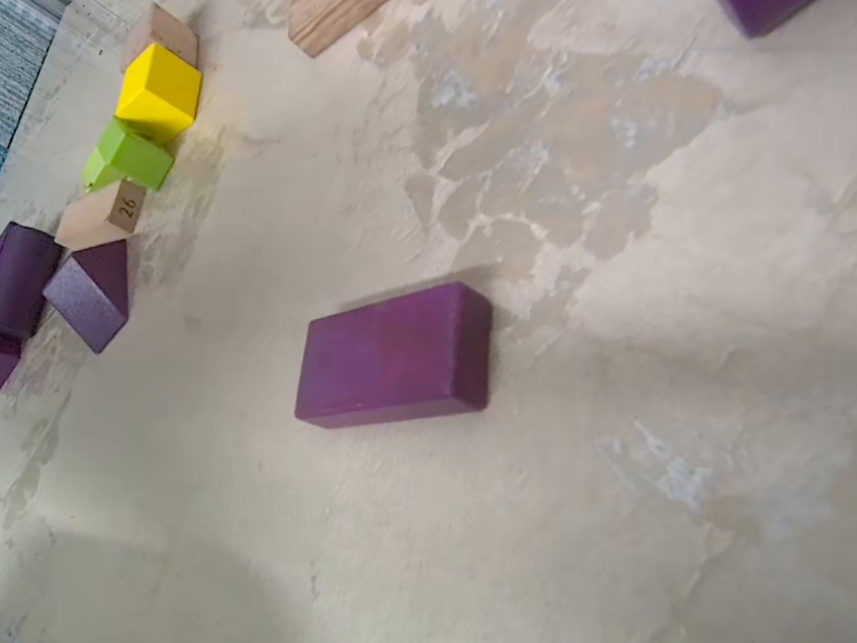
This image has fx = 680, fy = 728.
### 20 millimeters wide hole, the flat purple brick pass or not
(Y/N)
N

